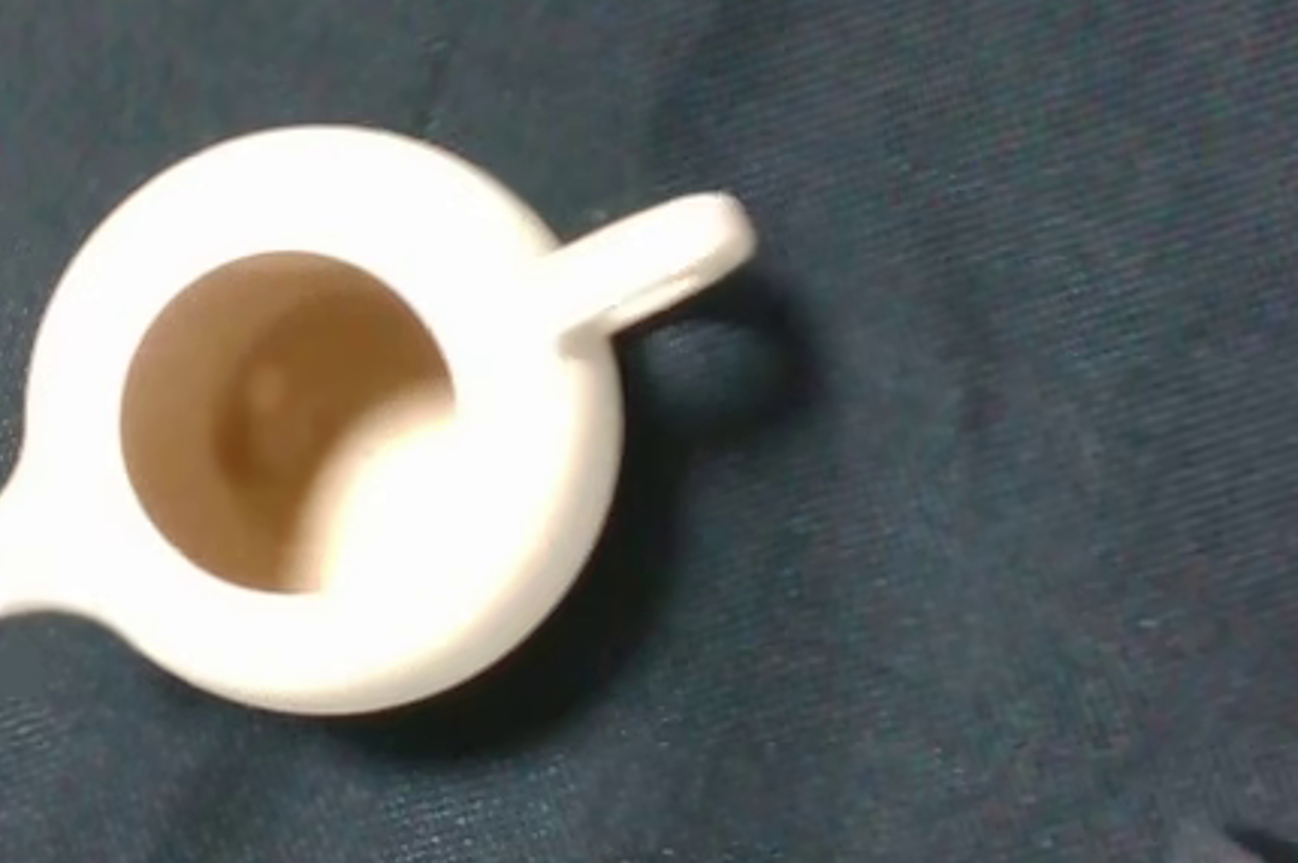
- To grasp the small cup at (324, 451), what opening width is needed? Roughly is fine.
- 84 millimeters
